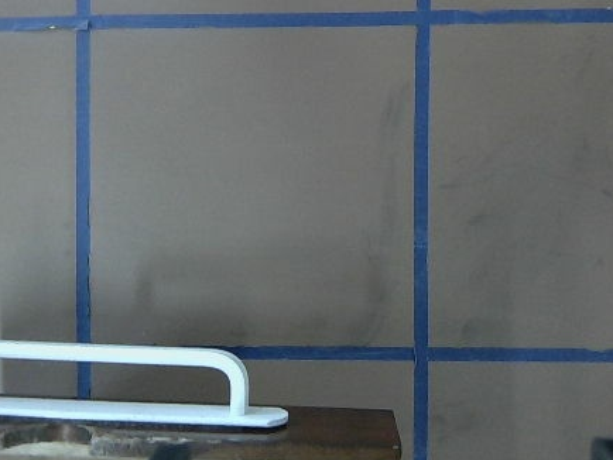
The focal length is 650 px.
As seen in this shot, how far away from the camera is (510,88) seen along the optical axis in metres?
0.448

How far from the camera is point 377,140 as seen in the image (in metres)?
0.459

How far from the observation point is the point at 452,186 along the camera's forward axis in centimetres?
45.6

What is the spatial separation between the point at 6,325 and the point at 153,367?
0.370 ft

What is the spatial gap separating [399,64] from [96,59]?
0.710 ft

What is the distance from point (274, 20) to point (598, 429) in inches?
14.60

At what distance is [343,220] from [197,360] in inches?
6.80

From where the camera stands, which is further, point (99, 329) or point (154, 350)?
point (99, 329)

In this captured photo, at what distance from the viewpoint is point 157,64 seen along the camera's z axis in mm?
470

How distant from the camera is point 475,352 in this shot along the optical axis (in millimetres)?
462

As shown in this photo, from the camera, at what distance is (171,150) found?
47.3 centimetres

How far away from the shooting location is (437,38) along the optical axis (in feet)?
1.478

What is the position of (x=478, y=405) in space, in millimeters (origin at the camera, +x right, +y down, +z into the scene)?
(123, 126, 464)

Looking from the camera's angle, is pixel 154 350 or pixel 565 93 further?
pixel 565 93

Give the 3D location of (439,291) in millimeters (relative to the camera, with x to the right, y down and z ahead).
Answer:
(95, 44, 462)

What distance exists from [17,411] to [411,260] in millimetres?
262

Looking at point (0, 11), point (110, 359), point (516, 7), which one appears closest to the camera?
point (110, 359)

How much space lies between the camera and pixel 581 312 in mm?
453

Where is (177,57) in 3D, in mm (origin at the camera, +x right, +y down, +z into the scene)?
(-92, -124, 469)

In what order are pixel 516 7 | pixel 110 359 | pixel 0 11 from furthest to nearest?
pixel 0 11, pixel 516 7, pixel 110 359

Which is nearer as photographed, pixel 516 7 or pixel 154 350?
pixel 154 350

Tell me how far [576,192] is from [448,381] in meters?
0.162

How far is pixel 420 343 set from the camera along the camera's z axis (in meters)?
0.465
